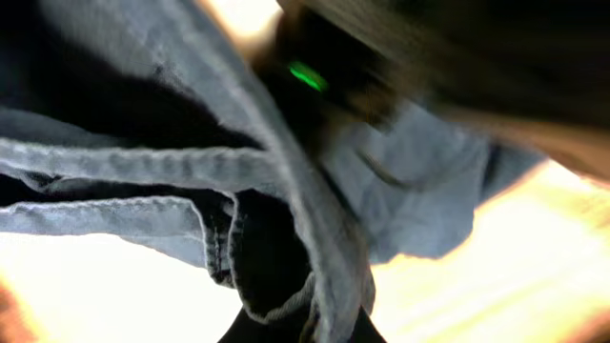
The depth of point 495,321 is 29.7cm.
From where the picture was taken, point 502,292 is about 29.2cm away.
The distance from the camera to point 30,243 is 27.8cm.
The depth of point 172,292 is 28.8cm.
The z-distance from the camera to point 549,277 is 29.0cm.
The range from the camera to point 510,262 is 28.6cm.
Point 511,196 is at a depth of 27.5cm.
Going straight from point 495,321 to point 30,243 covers 44.2cm.
